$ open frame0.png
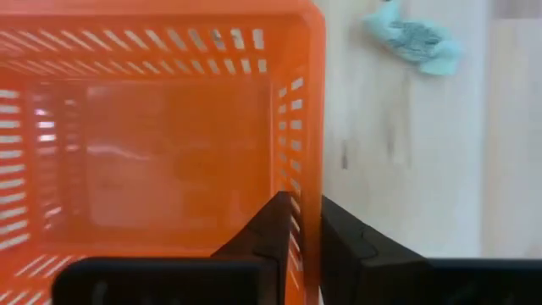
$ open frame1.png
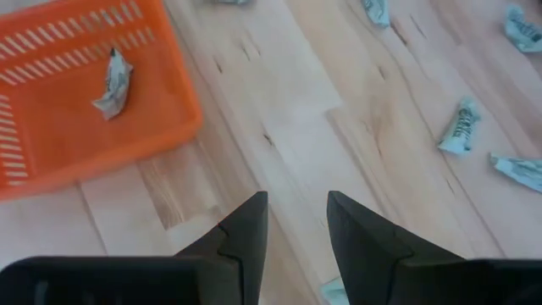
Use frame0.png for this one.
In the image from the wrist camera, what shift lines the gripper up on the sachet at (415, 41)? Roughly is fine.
6 cm right and 6 cm up in the end effector's frame.
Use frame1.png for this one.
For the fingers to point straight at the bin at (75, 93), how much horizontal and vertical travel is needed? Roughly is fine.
Translate 17 cm left and 2 cm up.
